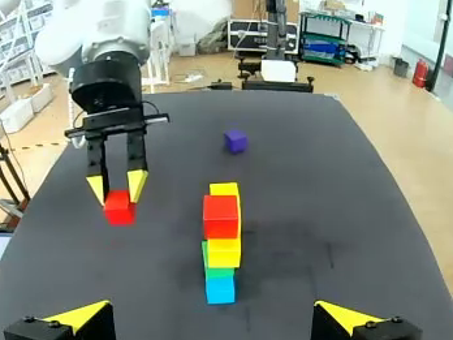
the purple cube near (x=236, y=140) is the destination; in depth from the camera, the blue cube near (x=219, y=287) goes farther
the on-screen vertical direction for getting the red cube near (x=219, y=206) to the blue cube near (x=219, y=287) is down
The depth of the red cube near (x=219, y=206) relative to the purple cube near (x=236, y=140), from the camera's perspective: closer.
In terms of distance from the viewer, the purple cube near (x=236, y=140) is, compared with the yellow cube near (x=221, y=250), farther.
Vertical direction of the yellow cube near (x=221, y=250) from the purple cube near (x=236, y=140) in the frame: down
